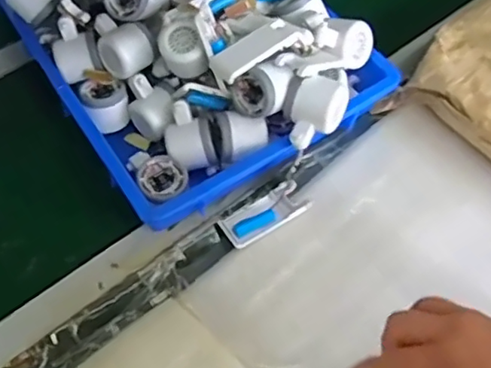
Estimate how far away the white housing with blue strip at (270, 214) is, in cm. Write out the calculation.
Edges: (232, 244), (307, 198)
Actual span ≈ 10.1 cm
Apparent span = √((307 − 232)² + (244 − 198)²) = 88 px
Focal length ≈ 560 px
Distance = focal length × actual span / apparent span = 560 × 10.1 / 88 = 64.3 cm
